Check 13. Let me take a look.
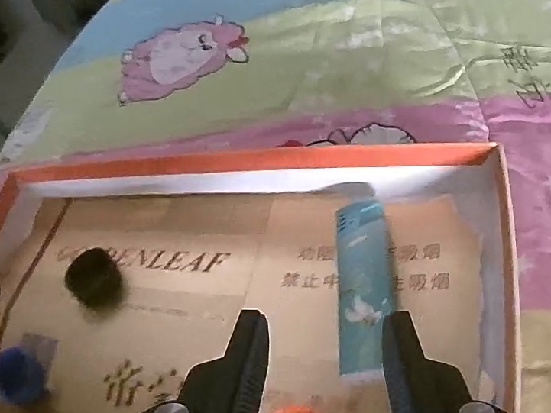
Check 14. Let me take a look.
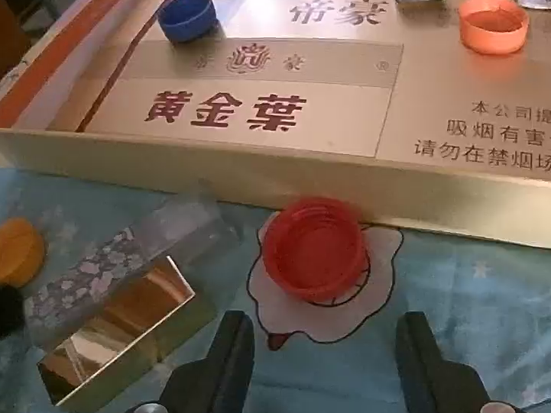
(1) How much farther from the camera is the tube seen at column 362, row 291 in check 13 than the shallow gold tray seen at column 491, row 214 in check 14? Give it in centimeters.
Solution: 5.7
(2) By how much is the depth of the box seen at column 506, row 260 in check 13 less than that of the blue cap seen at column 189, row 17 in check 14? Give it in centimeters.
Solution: 5.7
